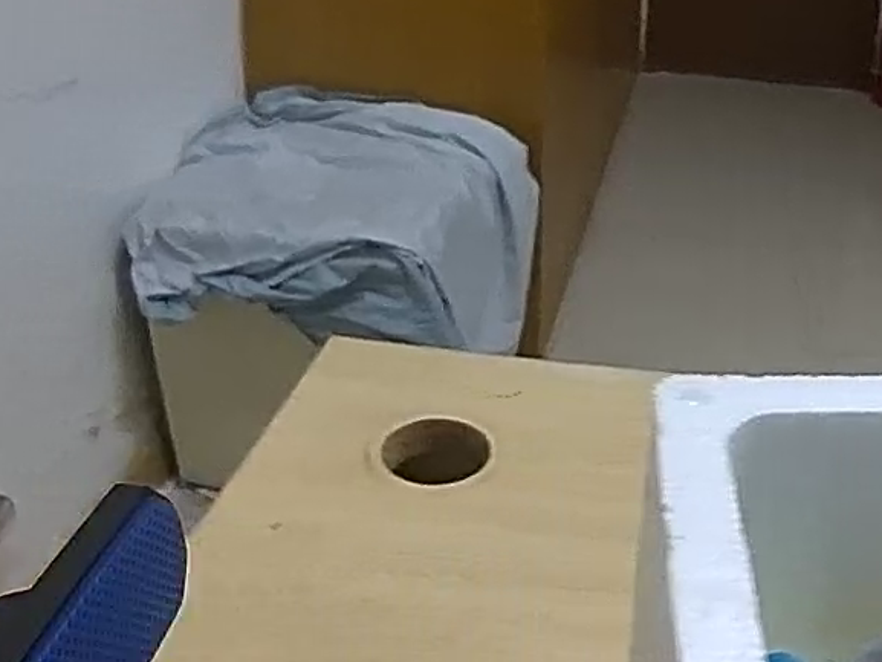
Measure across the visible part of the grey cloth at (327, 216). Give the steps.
Physical span ≈ 66.3 cm
Endpoints: (147, 195), (533, 240)
Apparent span = √((533 - 147)² + (240 - 195)²) = 389 px
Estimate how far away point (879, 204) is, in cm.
286.5
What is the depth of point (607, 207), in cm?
277.7
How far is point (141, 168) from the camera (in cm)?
139.8
